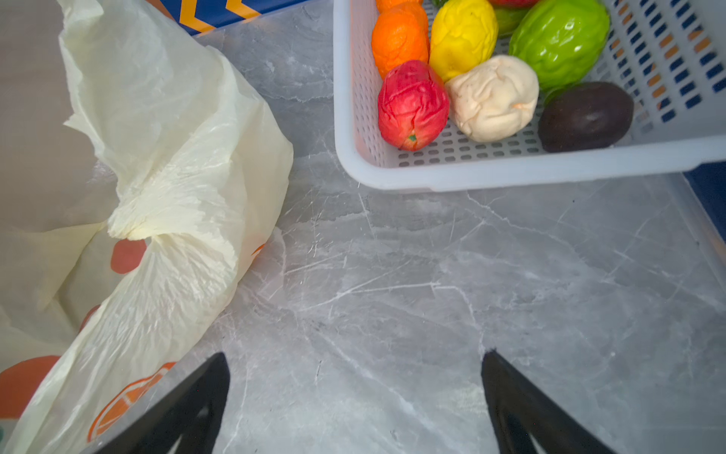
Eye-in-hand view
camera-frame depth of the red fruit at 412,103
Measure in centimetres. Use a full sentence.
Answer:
Looking through the camera, the red fruit at 412,103 is about 21.9cm away.
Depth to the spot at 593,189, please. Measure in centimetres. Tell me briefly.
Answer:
From the lens, the spot at 593,189 is about 24.2cm away.
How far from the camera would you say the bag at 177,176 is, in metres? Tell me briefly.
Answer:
Measured from the camera, the bag at 177,176 is 0.172m away.
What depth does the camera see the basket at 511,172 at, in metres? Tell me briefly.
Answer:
The basket at 511,172 sits 0.152m from the camera.
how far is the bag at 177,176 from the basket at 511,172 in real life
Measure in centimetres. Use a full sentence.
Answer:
The bag at 177,176 lies at a distance from the basket at 511,172 of about 21.4cm.
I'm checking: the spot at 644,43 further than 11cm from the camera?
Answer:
Yes.
